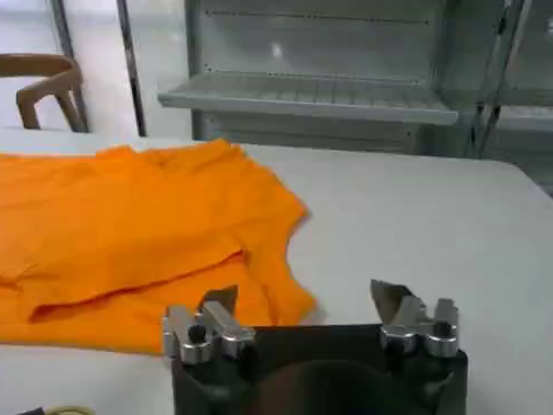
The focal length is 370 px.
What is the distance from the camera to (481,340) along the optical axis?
25.0 centimetres

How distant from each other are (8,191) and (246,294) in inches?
13.34

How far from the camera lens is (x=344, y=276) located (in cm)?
31.1

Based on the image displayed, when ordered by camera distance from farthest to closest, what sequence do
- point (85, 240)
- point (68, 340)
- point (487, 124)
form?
point (487, 124)
point (85, 240)
point (68, 340)

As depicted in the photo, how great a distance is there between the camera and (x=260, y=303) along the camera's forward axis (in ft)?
0.901

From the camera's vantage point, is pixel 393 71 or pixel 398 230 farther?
pixel 393 71

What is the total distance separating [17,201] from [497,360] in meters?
0.482

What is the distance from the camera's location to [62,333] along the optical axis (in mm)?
256

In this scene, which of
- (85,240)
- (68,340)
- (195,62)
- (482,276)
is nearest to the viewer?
(68,340)

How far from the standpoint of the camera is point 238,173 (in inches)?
19.48

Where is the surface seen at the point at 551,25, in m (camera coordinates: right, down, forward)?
(0.904, -0.599, 1.174)

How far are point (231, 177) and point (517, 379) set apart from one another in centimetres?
36.5

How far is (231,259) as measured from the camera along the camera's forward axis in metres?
0.326

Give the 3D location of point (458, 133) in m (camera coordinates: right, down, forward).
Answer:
(0.538, -0.217, 1.068)

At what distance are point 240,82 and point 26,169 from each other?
93.4cm

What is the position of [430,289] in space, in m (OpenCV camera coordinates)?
(0.127, 0.067, 0.297)

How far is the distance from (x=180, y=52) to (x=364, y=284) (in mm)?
1277

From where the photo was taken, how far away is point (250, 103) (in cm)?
112.9

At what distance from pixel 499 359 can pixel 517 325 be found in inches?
1.65

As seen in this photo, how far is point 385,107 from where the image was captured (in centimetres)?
108.1

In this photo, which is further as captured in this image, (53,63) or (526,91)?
(53,63)

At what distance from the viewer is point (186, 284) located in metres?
0.301
